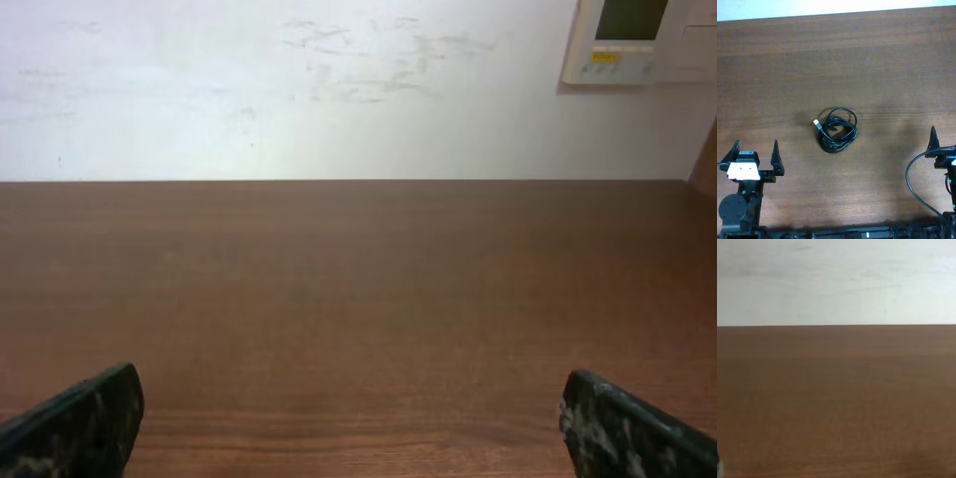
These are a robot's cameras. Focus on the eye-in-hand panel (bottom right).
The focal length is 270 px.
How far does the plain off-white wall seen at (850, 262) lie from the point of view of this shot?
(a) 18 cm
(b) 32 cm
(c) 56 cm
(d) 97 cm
c

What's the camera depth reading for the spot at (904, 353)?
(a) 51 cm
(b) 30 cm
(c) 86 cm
a

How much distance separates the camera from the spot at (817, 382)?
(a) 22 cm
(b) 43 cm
b

